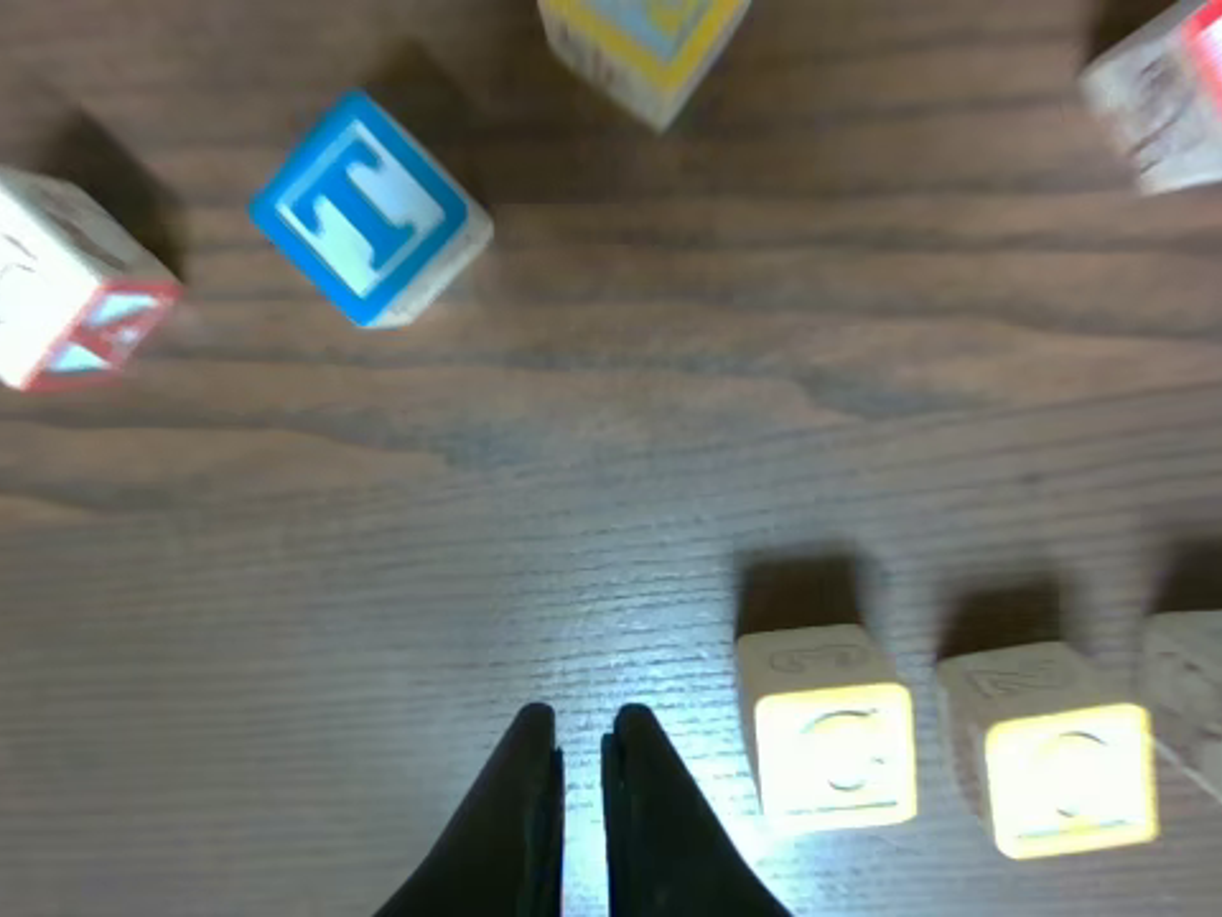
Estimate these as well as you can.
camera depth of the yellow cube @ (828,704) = 6.3 inches.
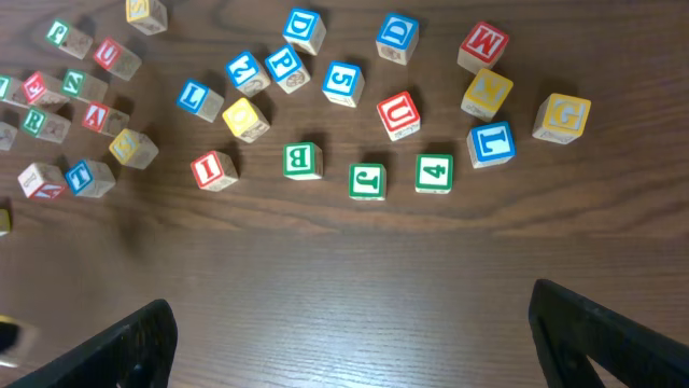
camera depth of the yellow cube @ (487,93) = 11.6 inches.
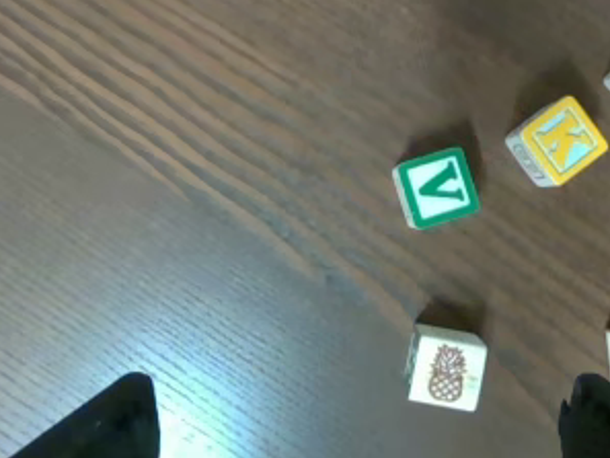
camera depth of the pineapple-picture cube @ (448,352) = 11.5 inches.
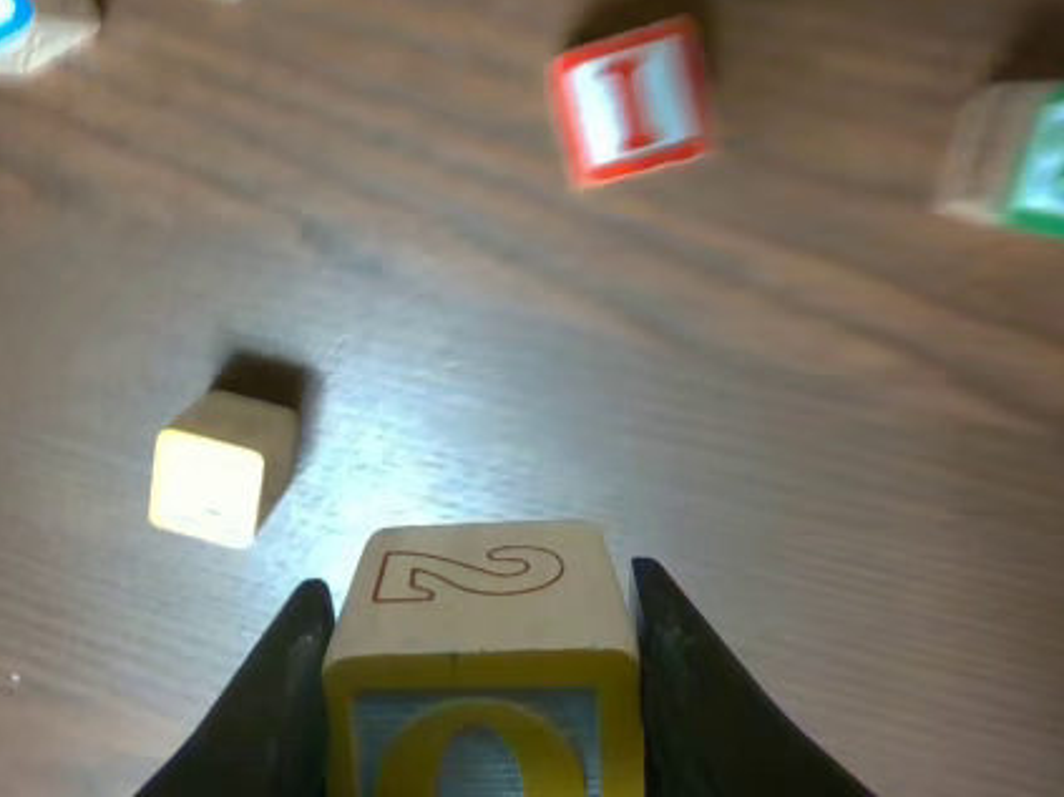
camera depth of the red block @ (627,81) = 6.9 inches.
